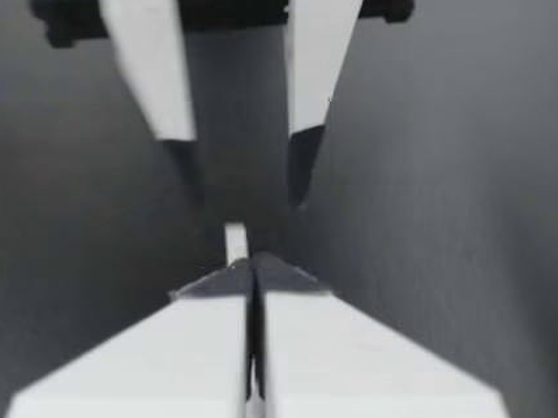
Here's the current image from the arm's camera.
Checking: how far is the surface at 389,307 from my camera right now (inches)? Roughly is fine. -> 14 in.
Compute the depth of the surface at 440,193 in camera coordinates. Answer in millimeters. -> 403 mm.
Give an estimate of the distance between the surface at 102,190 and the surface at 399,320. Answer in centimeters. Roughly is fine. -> 16 cm.
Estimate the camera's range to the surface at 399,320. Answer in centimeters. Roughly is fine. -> 35 cm.
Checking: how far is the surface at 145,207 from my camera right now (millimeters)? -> 402 mm.
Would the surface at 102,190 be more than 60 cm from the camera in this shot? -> No.
